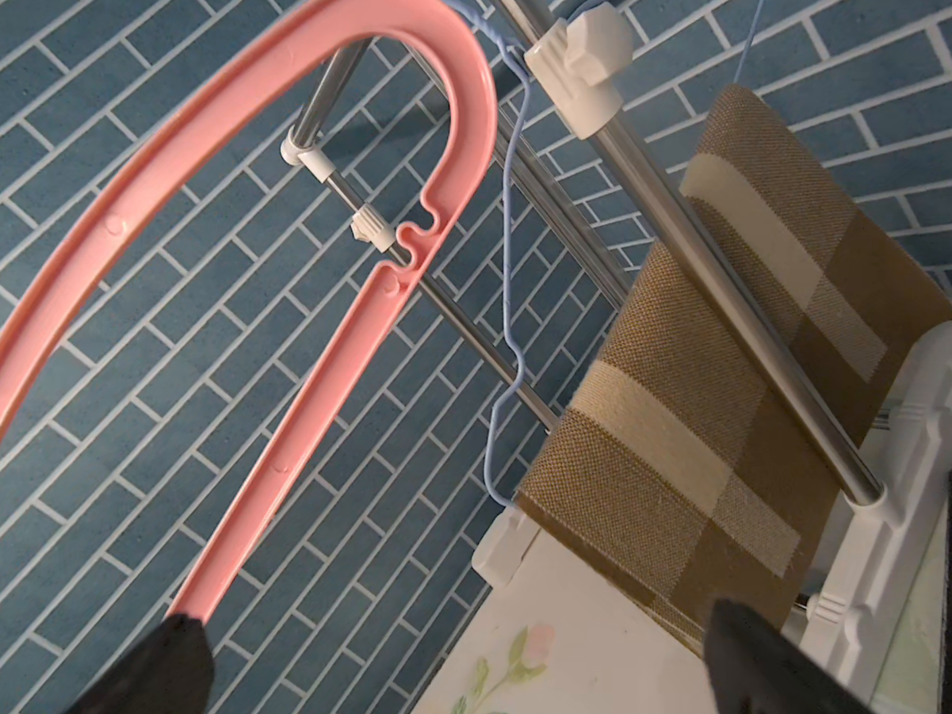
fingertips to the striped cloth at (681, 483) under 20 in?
Yes.
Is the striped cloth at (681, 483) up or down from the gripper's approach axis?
Down.
